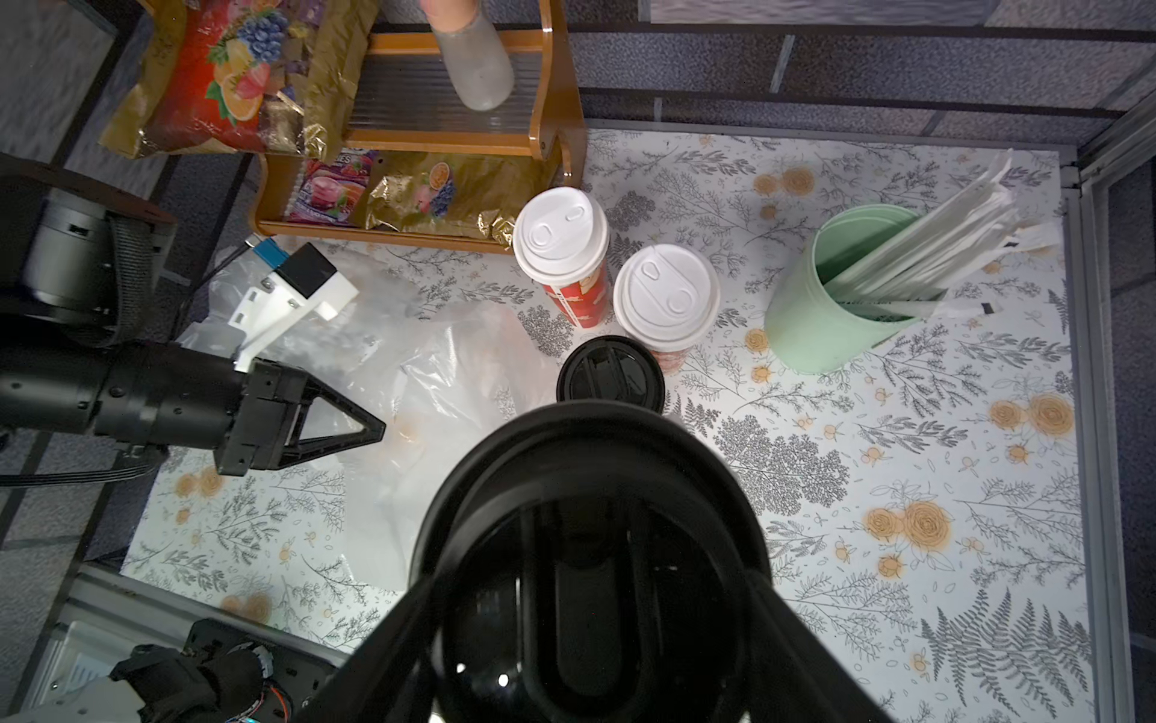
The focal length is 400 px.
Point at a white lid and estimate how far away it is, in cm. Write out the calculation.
Position in the image: (668, 292)
Opposite edges: (623, 265), (711, 326)
Size in pixels = sqrt((711 - 623)^2 + (326 - 265)^2) = 107 px
Physical size: about 8.7 cm
Distance from the camera = focal length * physical size / size in pixels = 400 * 8.7 / 107 = 32.5 cm
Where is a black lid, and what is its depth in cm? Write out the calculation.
Position in the image: (612, 370)
Opposite edges: (562, 365), (663, 377)
Size in pixels = sqrt((663 - 562)^2 + (377 - 365)^2) = 102 px
Physical size: about 8.1 cm
Distance from the camera = focal length * physical size / size in pixels = 400 * 8.1 / 102 = 31.8 cm
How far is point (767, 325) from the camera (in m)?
0.475
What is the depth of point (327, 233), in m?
0.595
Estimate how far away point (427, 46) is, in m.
0.468
